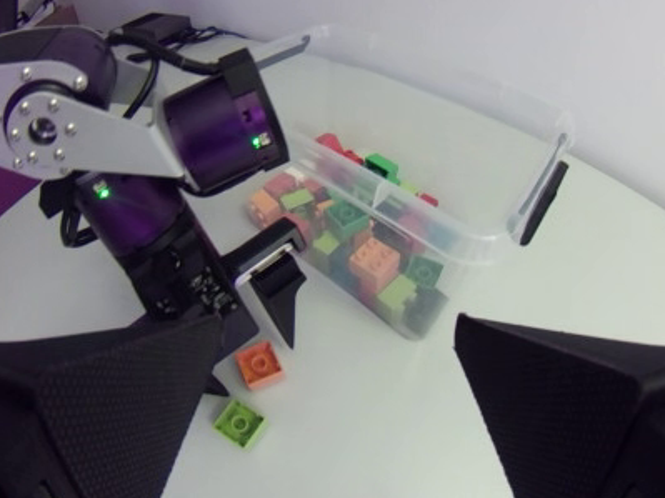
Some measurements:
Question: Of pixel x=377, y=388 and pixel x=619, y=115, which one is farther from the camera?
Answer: Pixel x=619, y=115.

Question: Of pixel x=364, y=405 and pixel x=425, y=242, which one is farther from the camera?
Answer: Pixel x=364, y=405.

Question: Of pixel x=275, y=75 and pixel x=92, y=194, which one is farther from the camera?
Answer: Pixel x=275, y=75.

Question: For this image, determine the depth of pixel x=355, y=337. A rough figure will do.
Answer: 13 in.

